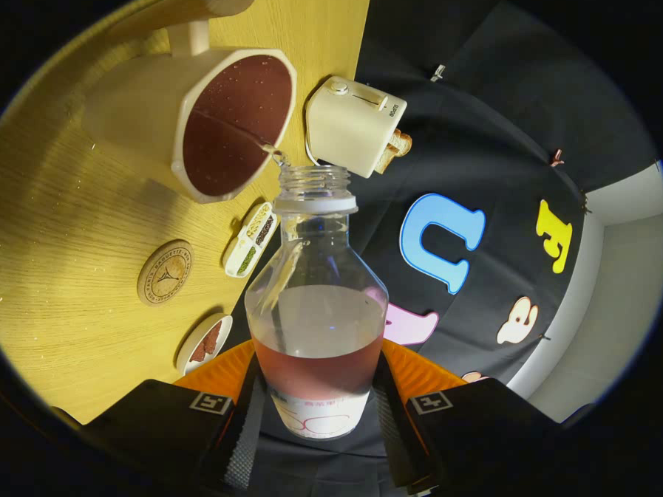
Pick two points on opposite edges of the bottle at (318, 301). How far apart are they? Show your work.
Actual span ≈ 5.7 cm
Opposite edges: (246, 292), (385, 310)
Span in the image = √((385 − 246)² + (310 − 292)²) = 140 px
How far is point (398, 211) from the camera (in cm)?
77.5
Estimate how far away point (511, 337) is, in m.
0.733
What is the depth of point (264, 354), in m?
0.094
